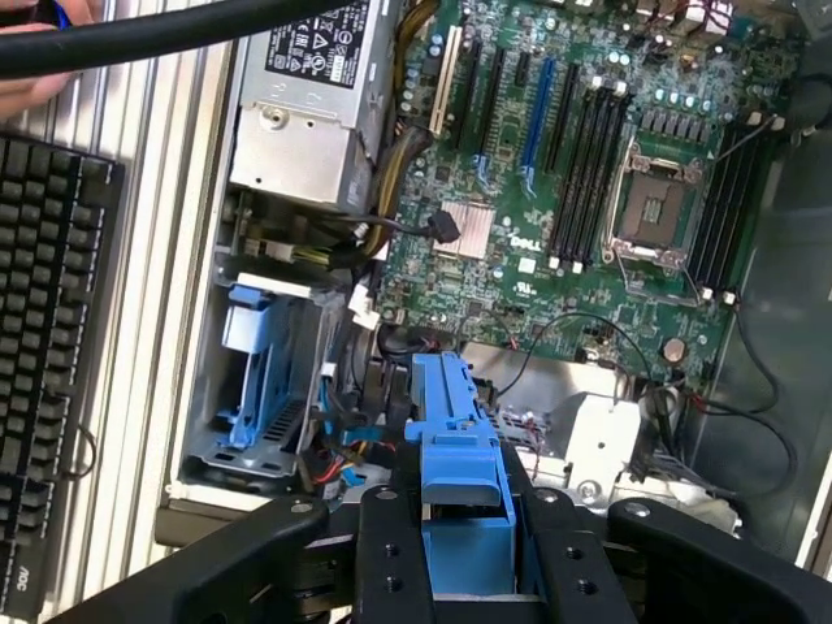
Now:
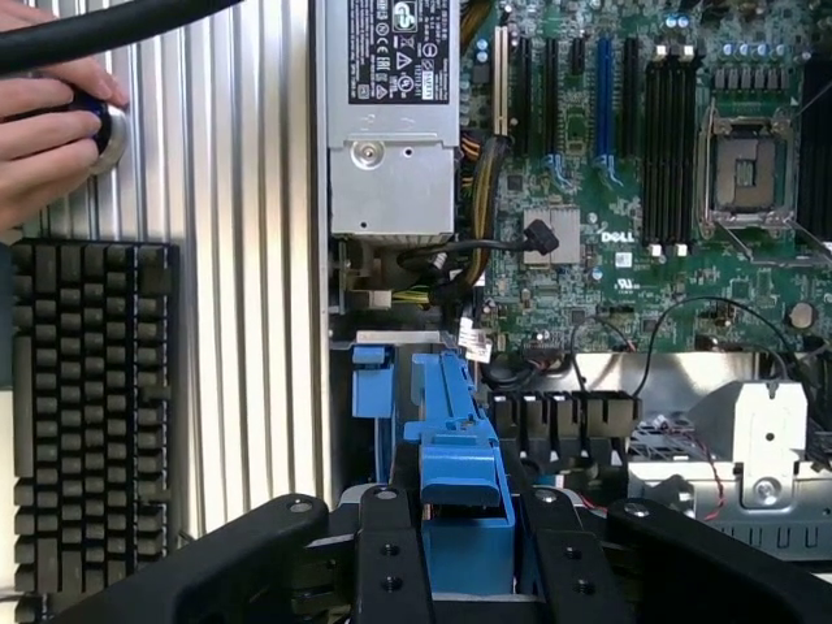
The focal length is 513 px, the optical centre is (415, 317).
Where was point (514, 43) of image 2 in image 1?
[466, 44]
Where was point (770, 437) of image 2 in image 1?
[601, 446]
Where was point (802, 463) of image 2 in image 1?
[624, 474]
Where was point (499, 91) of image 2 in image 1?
[442, 86]
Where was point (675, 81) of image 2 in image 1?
[607, 112]
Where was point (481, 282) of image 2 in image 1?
[381, 257]
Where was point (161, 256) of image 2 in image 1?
[104, 171]
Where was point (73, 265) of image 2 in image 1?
[19, 162]
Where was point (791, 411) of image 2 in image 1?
[624, 427]
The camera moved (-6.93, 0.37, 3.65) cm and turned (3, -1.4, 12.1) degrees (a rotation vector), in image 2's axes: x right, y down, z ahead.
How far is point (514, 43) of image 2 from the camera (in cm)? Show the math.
In image 1: (466, 44)
Lens distortion: small
Without the rotation = (466, 44) rotated by (-3, 1.4, -12.1) degrees = (423, 71)
Disparity in x = 423 - 514 = -91 px
Pixels from centre = 423 - 415 = 8 px
Depth = (focal length * move right - pixels from centre * move ahead) / disparity = (513 * (-6.93) - 8 * 3.65) / (-91) = (-3555.09 - 29.2) / (-91) = -3584.29 / (-91) = 39.4 cm
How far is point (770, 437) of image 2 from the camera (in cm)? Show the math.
In image 1: (601, 446)
Lens distortion: small
Without the rotation = (601, 446) rotated by (-3, 1.4, -12.1) degrees = (644, 432)
Disparity in x = 644 - 770 = -126 px
Pixels from centre = 644 - 415 = 229 px
Depth = (focal length * move right - pixels from centre * move ahead) / disparity = (513 * (-6.93) - 229 * 3.65) / (-126) = (-3555.09 - 835.85) / (-126) = -4390.94 / (-126) = 34.8 cm
